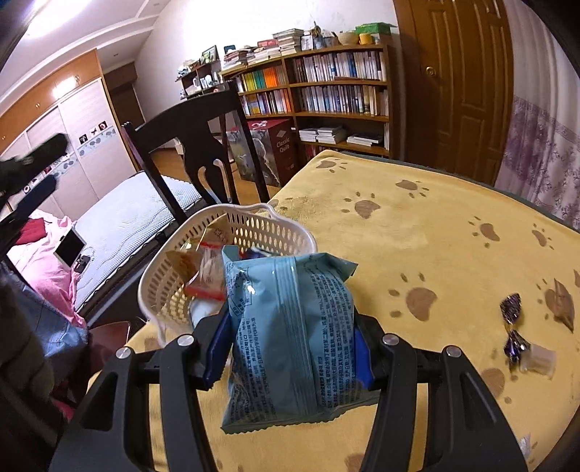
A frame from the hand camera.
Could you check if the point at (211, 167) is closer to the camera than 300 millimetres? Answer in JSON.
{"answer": false}

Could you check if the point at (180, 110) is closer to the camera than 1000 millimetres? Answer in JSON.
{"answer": true}

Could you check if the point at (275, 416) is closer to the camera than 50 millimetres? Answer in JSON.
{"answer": false}

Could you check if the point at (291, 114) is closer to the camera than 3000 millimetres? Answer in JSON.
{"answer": true}

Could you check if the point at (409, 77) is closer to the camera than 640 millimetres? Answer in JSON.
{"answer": false}

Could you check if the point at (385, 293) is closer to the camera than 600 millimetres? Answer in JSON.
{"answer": true}

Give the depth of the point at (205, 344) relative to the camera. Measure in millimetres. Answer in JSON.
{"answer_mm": 74}

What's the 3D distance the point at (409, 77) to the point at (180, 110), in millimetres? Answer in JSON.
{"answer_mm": 1473}

